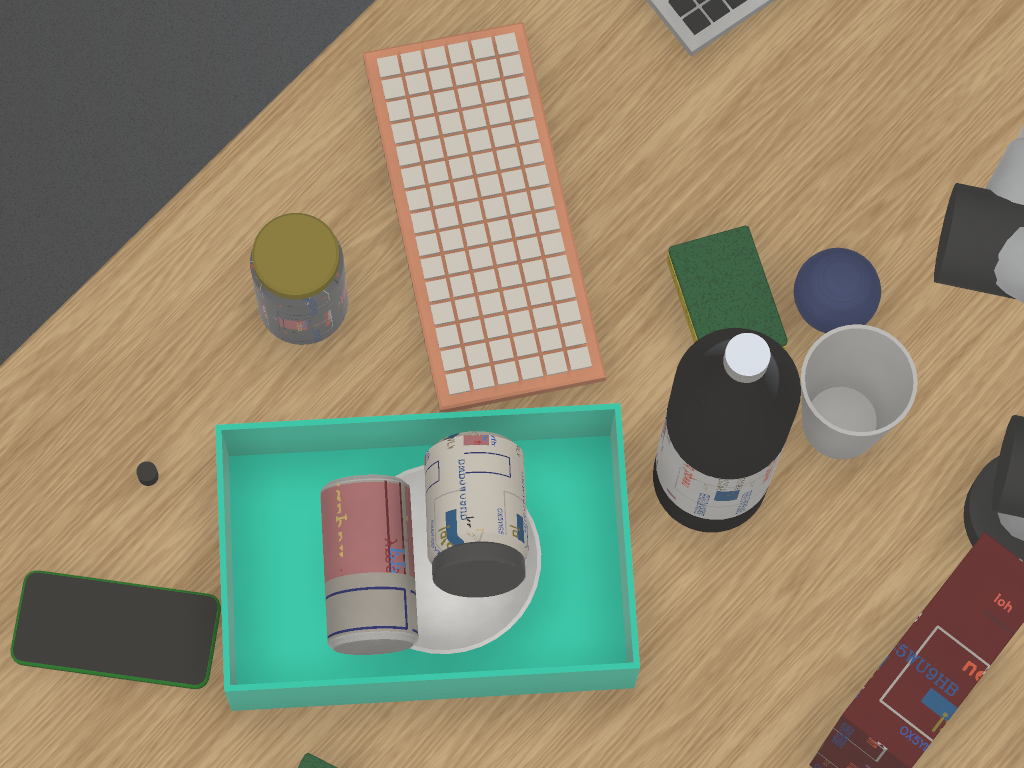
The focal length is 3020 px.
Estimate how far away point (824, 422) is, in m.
2.198
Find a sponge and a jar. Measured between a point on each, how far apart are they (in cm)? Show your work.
Sponge: at (724, 285), depth ≈ 231.4 cm
Jar: at (299, 278), depth ≈ 221.2 cm
Difference across the image ≈ 31.9 cm
Depth difference = 231.4 - 221.2 = 10.2 cm
Distance = √(difference across the image² + depth difference²) = √(31.9² + 10.2²) = 33.5 cm
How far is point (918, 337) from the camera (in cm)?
233.4
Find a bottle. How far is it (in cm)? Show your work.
Pixel: (725, 428)
Edges: (666, 413), (783, 447)
Size in the image = √((783 - 666)² + (447 - 413)²) = 122 px
Actual size ≈ 8.5 cm
Distance = focal length × actual size / size in the image = 3020 × 8.5 / 122 = 210.4 cm
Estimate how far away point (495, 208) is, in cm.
234.1
